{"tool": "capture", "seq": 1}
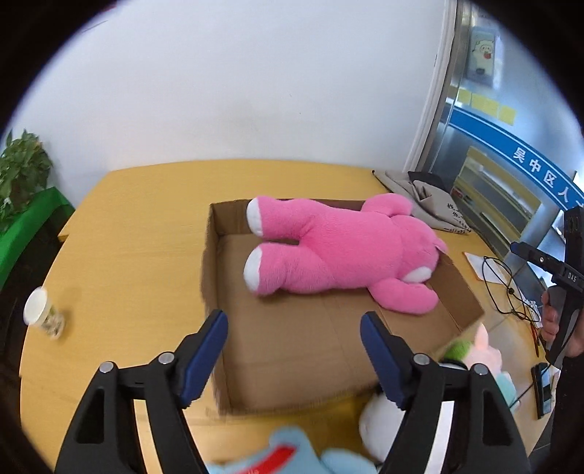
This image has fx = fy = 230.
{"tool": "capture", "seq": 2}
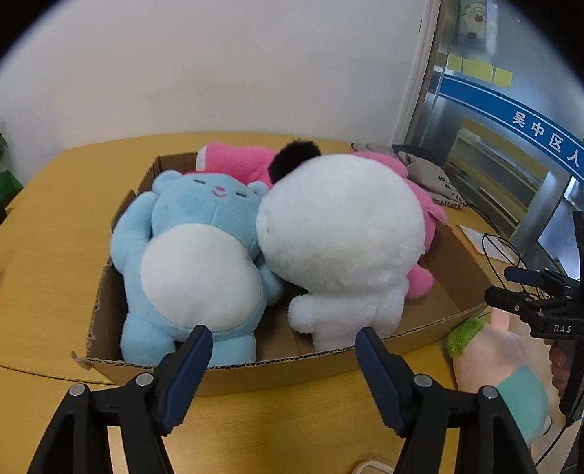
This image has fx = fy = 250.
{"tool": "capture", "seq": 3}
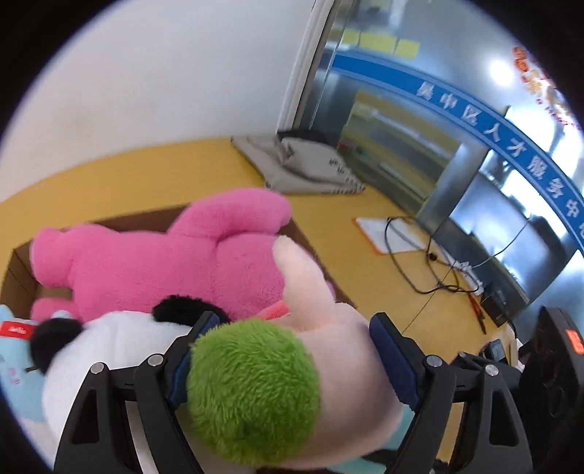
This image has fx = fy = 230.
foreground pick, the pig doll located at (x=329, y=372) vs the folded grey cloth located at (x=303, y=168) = The pig doll.
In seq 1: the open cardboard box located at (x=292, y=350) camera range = 10.9 in.
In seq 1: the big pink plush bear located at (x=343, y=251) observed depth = 12.9 in.
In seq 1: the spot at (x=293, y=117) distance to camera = 27.4 in.
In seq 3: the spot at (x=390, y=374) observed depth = 3.1 in.
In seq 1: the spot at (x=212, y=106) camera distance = 23.9 in.
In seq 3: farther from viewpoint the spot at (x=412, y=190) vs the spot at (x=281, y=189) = The spot at (x=412, y=190).
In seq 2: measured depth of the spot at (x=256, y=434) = 6.1 in.
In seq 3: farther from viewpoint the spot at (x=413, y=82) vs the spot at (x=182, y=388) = The spot at (x=413, y=82).
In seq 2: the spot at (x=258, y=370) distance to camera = 5.6 in.
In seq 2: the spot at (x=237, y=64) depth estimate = 25.4 in.
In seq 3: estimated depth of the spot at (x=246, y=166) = 21.5 in.
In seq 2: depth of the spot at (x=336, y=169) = 7.3 in.
